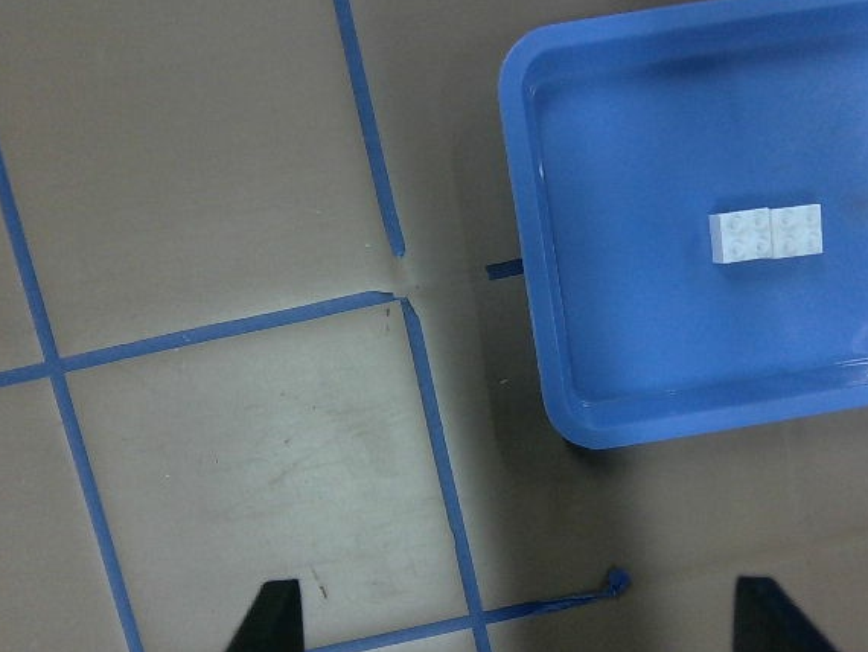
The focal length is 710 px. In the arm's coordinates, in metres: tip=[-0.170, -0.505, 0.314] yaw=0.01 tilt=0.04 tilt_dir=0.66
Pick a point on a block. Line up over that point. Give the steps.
Block: at (739, 233)
Spot straight below the gripper: (472, 375)
Gap right in the image ~ 0.174 m
Gap up in the image ~ 0.091 m
Image right, in the arm's axes = (cos(yaw), sin(yaw)) = (cos(0.01), sin(0.01)) = (1.000, 0.010)
Image up, in the arm's axes = (-sin(yaw), cos(yaw)) = (-0.010, 1.000)
Move = gap right * image right + gap up * image up = 0.174 * (1.000, 0.010) + 0.091 * (-0.010, 1.000) = (0.173, 0.093) m
Target = tip + move = (-0.170, -0.505) + (0.173, 0.093) = (0.003, -0.412) m
Distance to move = sqrt(0.173**2 + 0.093**2) = 0.196 m
Already lined up (within 0.02 m)? 0.196 >= 0.02, so no
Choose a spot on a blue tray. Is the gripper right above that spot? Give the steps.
Blue tray: at (657, 119)
Spot straight below the gripper: (472, 375)
Gap right in the image ~ 0.126 m
Gap up in the image ~ 0.168 m
Image right, in the arm's axes = (cos(yaw), sin(yaw)) = (cos(0.01), sin(0.01)) = (1.000, 0.010)
Image up, in the arm's axes = (-sin(yaw), cos(yaw)) = (-0.010, 1.000)
Move = gap right * image right + gap up * image up = 0.126 * (1.000, 0.010) + 0.168 * (-0.010, 1.000) = (0.124, 0.169) m
Target = tip + move = (-0.170, -0.505) + (0.124, 0.169) = (-0.046, -0.336) m
Distance to move = sqrt(0.124**2 + 0.169**2) = 0.210 m
Lined up (within 0.02 m)? 0.210 >= 0.02, so no
